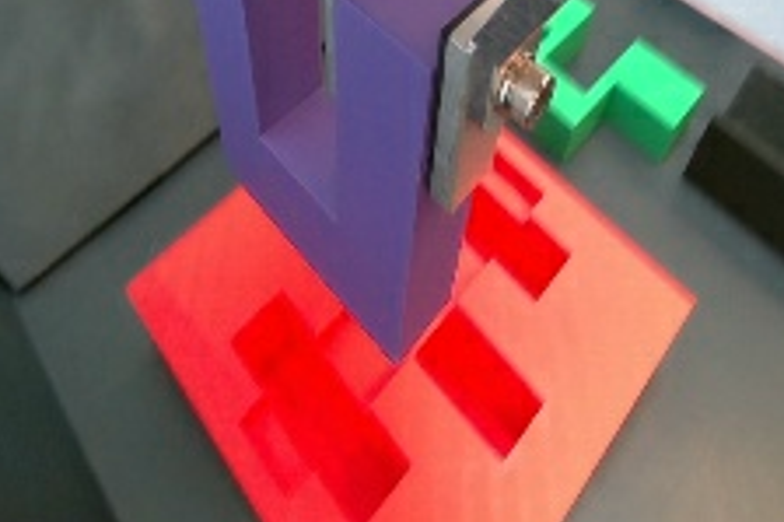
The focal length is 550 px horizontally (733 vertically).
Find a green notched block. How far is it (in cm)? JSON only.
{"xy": [645, 96], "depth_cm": 41.3}
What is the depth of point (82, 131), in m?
0.385
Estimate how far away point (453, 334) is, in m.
0.326
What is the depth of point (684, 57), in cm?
47.7
